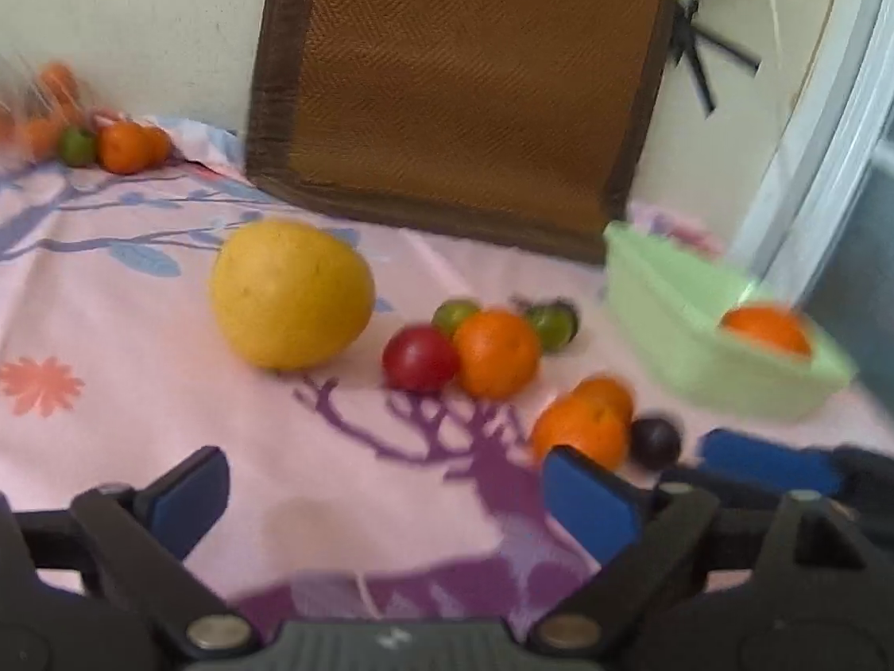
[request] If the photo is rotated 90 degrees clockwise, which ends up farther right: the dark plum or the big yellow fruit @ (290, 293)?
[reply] the big yellow fruit
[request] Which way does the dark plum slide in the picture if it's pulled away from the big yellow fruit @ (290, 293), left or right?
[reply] right
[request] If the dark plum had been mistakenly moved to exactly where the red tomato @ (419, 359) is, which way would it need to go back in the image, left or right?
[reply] right
